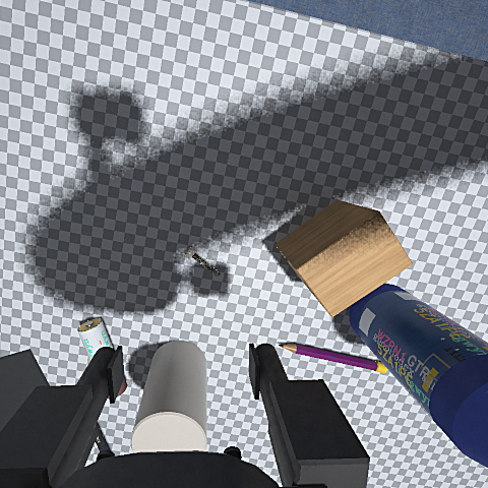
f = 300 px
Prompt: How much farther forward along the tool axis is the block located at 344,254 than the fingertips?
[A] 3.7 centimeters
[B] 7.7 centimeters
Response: A

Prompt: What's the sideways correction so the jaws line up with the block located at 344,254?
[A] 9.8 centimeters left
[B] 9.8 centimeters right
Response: B

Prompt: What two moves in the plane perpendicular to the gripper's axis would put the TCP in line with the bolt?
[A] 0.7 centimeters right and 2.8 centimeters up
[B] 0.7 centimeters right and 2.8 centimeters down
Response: A

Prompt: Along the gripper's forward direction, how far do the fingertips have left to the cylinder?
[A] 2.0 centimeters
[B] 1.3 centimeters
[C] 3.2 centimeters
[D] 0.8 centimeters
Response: C

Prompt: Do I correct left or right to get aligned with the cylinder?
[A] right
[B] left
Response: B

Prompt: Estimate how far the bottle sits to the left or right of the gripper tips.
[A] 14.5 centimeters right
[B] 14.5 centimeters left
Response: A

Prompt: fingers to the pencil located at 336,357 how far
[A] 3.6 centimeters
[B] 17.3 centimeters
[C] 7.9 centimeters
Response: B

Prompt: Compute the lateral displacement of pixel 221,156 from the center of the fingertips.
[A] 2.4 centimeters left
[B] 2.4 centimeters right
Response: B

